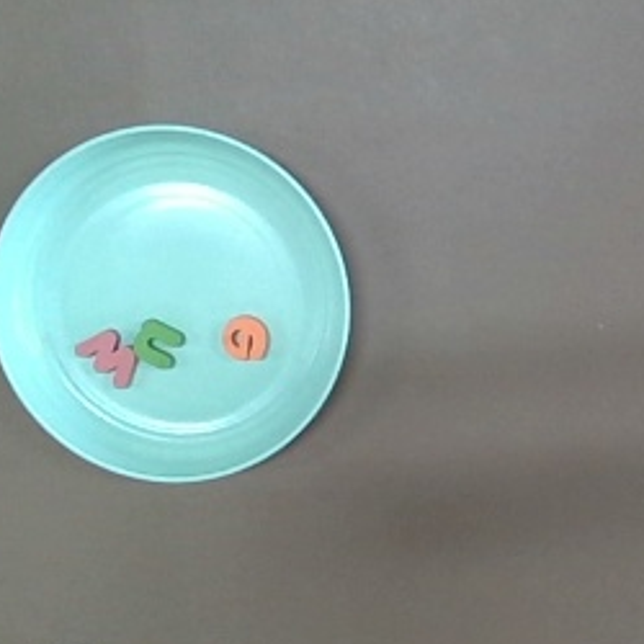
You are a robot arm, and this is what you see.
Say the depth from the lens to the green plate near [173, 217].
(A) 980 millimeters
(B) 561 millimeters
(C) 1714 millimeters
B

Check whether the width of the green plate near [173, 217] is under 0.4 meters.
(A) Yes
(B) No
A

